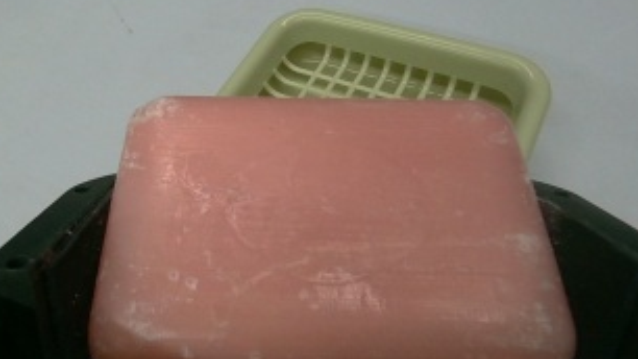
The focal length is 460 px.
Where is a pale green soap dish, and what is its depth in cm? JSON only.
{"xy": [328, 53], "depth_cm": 21.5}
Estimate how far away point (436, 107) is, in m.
0.085
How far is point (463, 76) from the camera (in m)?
0.187
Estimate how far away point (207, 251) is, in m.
0.071
